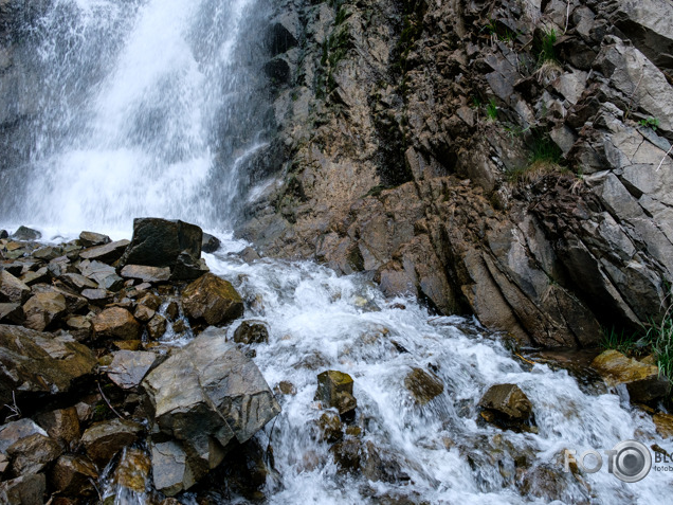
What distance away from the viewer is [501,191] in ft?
19.6

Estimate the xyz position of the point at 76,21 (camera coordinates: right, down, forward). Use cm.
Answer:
(-888, -788, 1318)

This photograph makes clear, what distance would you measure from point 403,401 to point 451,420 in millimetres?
543

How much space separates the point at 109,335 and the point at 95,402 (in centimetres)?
104

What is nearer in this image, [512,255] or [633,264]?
[633,264]

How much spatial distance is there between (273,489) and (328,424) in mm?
734

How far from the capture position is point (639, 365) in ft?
14.3

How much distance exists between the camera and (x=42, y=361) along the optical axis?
351 centimetres

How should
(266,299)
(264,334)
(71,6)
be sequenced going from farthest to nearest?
(71,6) → (266,299) → (264,334)

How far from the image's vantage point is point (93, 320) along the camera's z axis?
4594 millimetres

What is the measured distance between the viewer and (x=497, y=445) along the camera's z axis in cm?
373

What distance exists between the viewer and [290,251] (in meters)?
8.09

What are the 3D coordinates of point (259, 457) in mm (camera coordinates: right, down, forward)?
(-693, 1853, 3475)

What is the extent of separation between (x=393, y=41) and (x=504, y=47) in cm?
404

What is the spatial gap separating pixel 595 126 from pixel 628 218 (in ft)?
4.46

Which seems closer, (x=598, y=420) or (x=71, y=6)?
(x=598, y=420)

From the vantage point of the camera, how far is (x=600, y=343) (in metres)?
4.97

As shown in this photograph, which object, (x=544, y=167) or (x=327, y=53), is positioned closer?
(x=544, y=167)

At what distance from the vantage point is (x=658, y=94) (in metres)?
4.94

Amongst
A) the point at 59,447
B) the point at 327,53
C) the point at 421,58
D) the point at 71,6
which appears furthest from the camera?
the point at 71,6

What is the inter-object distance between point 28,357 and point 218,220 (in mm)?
7016

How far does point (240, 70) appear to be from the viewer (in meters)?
12.3

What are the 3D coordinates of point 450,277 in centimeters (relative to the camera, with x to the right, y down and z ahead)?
(184, 41, 622)
